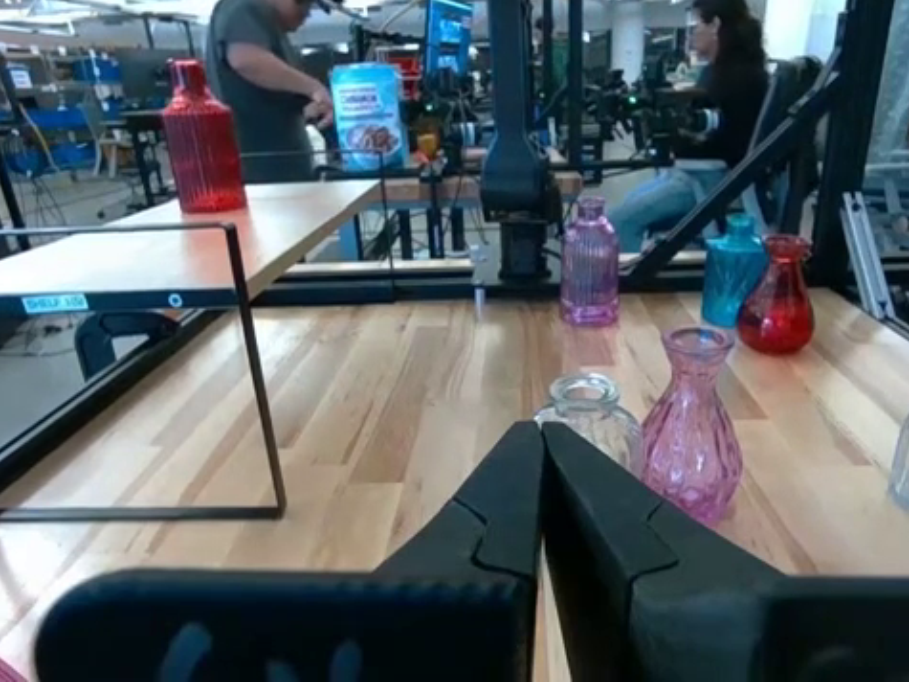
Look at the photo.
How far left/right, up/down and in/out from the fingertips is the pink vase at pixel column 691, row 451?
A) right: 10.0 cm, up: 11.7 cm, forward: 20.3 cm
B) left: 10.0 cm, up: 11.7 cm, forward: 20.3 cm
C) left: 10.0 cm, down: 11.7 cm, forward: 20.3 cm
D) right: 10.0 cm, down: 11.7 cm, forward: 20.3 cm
D)

